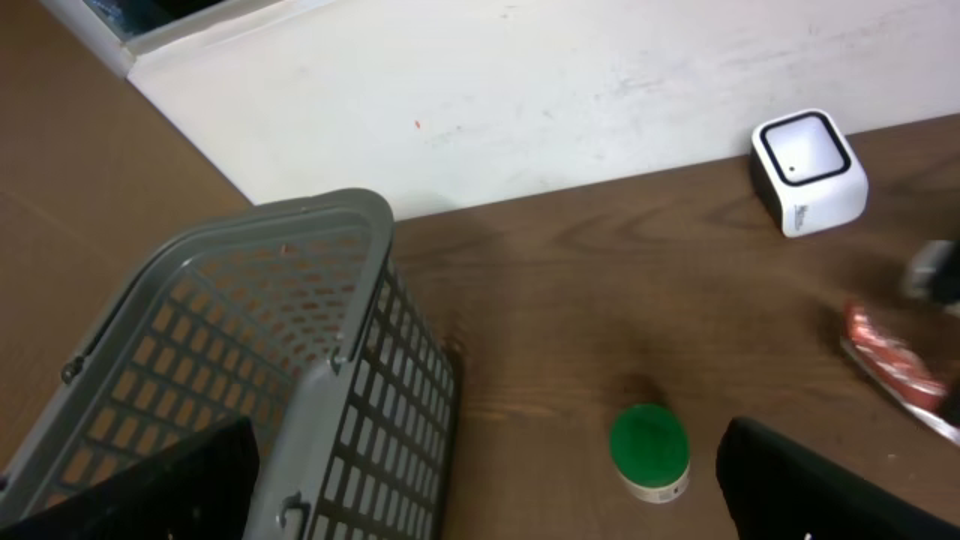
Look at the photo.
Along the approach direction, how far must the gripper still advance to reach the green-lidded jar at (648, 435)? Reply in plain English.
Roughly 0.241 meters ahead of the tips.
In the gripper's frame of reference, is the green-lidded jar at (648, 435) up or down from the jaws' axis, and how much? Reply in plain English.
It's 0.238 meters down.
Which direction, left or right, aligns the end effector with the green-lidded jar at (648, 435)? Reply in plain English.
The green-lidded jar at (648, 435)? right.
